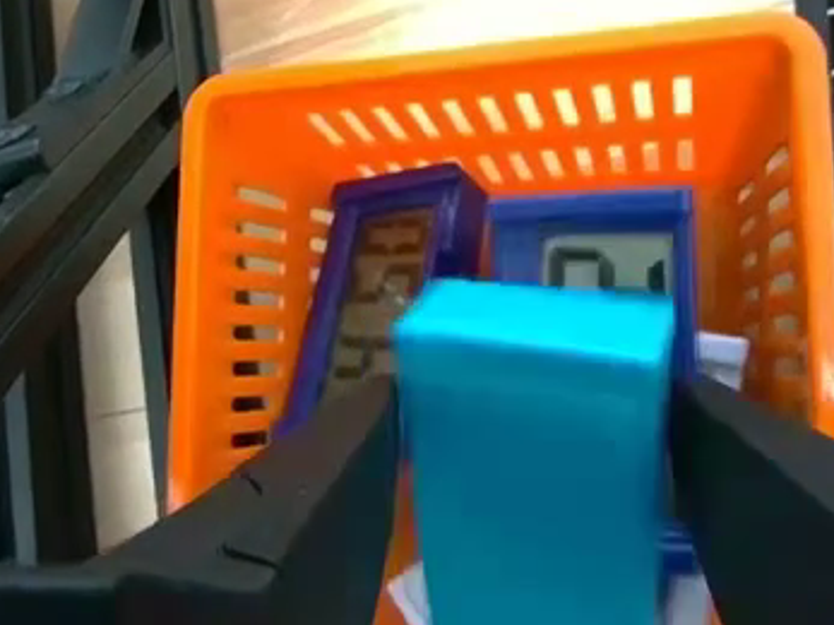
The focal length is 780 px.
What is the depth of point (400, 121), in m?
0.15
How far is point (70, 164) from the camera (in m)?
0.15
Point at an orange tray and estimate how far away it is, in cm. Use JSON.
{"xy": [688, 102], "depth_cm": 13.7}
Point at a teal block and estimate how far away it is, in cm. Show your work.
Location: (534, 364)
Endpoints: (414, 479), (661, 491)
Apparent span = sqrt((661 - 414)^2 + (491 - 479)^2) = 247 px
Actual span ≈ 3.2 cm
Distance from the camera = focal length * actual span / apparent span = 780 * 3.2 / 247 = 10.1 cm
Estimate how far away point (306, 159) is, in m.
0.17
